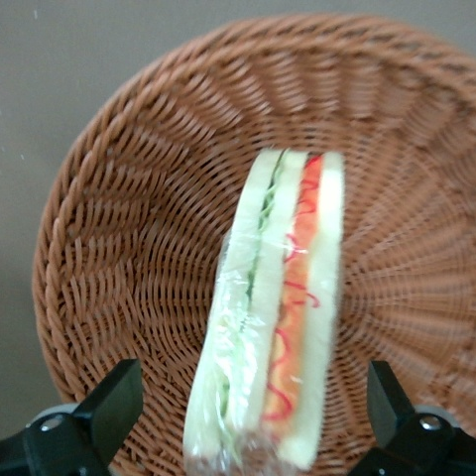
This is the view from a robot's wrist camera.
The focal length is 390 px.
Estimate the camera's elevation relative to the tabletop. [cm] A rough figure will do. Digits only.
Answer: 24
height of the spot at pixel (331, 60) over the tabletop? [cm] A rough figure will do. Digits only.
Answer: 4
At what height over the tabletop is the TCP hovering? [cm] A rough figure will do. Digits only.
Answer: 9
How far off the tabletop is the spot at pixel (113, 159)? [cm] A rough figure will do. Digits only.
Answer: 4
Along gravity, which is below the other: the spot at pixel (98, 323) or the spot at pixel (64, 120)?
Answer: spot at pixel (64, 120)
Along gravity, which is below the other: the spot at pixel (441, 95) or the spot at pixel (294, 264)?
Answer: spot at pixel (441, 95)
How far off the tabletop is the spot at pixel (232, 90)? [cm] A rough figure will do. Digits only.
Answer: 4
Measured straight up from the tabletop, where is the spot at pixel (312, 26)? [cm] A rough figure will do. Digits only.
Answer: 5
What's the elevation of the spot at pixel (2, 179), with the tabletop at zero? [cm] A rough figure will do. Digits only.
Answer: 0
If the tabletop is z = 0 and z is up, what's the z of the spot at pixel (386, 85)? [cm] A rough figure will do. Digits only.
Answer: 4
